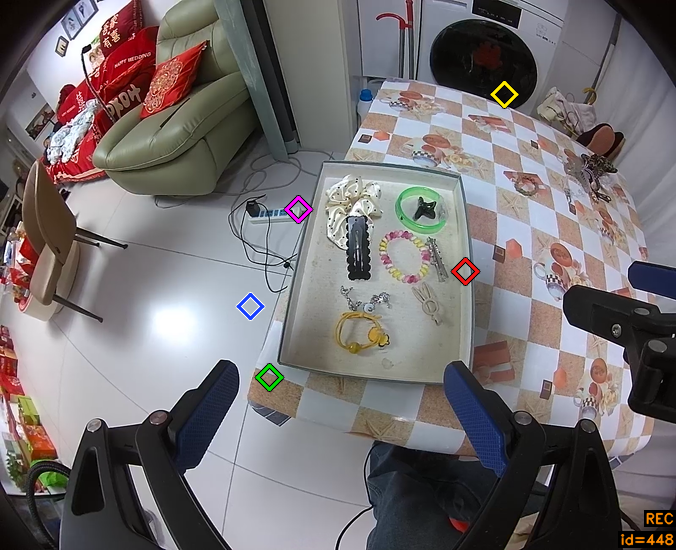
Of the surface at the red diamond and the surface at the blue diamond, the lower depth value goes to the surface at the red diamond.
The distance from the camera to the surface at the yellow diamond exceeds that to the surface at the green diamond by 454 mm.
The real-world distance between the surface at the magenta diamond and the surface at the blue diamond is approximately 441 mm.
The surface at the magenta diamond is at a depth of 1047 mm.
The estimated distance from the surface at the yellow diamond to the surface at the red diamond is 1113 mm.
